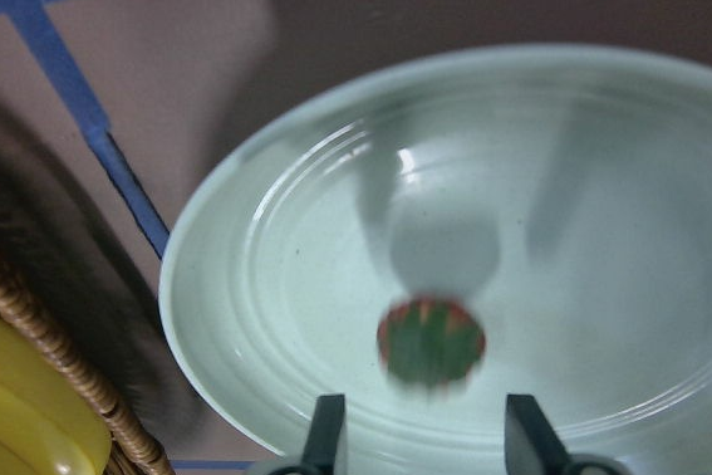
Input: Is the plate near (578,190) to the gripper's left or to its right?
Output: Compared with the jaws, the plate near (578,190) is off to the right.
